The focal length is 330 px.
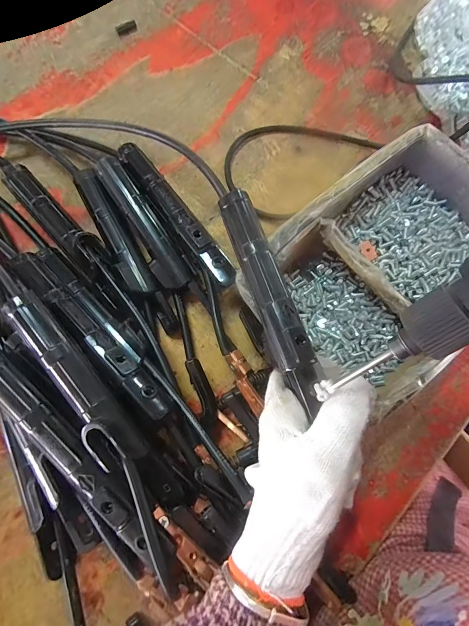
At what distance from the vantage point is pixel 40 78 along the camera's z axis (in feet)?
1.342

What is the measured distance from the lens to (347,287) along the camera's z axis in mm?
325

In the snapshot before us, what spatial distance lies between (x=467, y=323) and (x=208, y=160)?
1.049ft

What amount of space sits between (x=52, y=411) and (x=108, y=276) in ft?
0.434

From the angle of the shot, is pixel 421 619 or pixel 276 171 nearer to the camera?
pixel 421 619

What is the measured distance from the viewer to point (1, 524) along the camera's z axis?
29.3 cm

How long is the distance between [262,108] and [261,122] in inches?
0.82

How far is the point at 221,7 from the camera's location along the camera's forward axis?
0.441 metres

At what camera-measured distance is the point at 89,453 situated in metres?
0.234

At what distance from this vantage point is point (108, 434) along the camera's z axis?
0.229 meters

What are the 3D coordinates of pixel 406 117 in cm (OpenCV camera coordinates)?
(20.9, -23.7, 40.2)

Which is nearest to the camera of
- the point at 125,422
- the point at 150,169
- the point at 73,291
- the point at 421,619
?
the point at 421,619

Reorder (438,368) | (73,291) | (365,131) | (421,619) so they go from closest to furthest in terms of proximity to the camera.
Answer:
(421,619), (438,368), (73,291), (365,131)

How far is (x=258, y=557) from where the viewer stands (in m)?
0.191

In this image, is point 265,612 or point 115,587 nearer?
point 265,612

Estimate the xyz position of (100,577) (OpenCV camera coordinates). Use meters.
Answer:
(-0.114, 0.224, 0.281)

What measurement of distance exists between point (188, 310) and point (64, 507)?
7.60 inches

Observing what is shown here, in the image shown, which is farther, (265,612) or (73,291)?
(73,291)

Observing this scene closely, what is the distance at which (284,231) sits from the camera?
300 millimetres

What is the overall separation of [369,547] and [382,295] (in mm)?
219

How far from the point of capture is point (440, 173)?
33.8 cm

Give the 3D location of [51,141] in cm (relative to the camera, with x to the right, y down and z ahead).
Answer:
(-20.1, -18.7, 36.2)

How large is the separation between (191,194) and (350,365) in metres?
0.248
